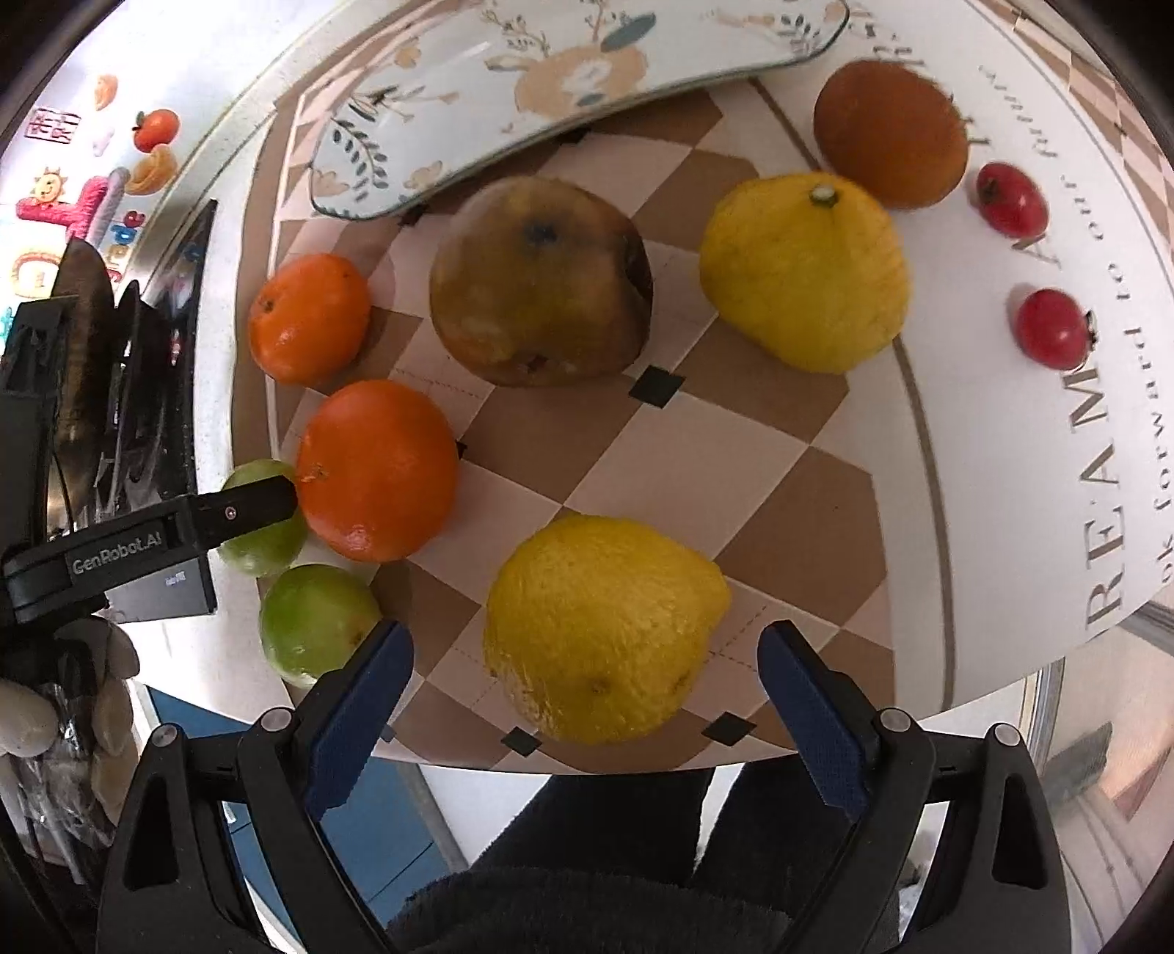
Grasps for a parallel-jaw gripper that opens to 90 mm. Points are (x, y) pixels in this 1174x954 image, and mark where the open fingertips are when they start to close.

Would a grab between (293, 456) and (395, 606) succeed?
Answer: No

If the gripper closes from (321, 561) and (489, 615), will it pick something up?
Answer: No

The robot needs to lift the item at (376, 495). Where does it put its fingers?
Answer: [[398, 582], [400, 358]]

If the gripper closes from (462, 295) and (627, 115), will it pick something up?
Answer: No

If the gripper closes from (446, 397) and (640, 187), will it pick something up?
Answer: Yes

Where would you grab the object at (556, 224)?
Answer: [[459, 402], [652, 201]]

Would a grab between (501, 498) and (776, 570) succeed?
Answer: No

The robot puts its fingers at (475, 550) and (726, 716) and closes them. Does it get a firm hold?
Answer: Yes

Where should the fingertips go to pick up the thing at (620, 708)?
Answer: [[506, 520], [712, 710]]

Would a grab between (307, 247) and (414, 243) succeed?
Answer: No

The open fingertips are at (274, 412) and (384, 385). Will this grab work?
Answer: No

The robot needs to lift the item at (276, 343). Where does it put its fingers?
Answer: [[297, 409], [357, 240]]

